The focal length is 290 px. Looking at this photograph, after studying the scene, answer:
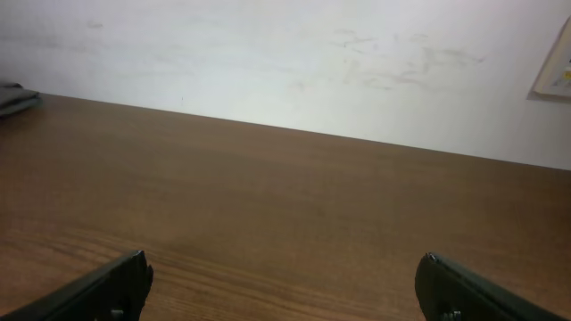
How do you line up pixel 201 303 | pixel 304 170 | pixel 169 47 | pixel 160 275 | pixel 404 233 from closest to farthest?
pixel 201 303 < pixel 160 275 < pixel 404 233 < pixel 304 170 < pixel 169 47

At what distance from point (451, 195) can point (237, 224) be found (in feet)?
1.104

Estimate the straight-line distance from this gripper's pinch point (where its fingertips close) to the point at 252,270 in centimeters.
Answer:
22.8

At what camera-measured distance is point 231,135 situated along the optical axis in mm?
584

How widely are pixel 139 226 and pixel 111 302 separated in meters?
0.305

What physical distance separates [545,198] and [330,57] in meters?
0.434

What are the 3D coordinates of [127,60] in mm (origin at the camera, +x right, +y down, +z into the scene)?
(-345, -220, 637)

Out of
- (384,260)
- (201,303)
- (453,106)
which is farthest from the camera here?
(453,106)

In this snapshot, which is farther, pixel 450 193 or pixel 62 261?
pixel 450 193

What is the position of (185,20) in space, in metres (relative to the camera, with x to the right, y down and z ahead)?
(-0.195, -0.276, 0.574)

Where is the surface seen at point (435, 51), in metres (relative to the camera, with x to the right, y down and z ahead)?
(0.272, -0.192, 0.510)

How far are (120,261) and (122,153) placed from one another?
0.473 meters

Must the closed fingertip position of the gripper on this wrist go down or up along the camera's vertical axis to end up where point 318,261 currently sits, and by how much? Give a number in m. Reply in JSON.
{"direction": "down", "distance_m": 0.079}

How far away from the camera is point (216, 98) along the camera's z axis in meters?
0.638

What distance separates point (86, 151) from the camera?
1.618ft

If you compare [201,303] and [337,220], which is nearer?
[201,303]

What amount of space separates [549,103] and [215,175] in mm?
597

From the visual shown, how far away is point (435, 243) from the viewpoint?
358mm

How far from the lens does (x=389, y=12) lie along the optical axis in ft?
1.633

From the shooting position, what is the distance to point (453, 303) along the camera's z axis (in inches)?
2.99

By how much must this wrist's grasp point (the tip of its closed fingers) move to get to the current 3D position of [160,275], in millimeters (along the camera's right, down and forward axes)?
(-124, 83, 195)

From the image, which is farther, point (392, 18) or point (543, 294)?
point (392, 18)

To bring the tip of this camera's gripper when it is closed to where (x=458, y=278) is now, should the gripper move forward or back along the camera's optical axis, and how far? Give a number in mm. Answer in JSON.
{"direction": "back", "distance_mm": 21}

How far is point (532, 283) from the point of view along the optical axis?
0.315 meters

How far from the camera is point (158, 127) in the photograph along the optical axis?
23.48 inches

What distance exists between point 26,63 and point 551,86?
3.627 ft

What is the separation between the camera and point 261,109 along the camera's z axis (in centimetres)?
62.8
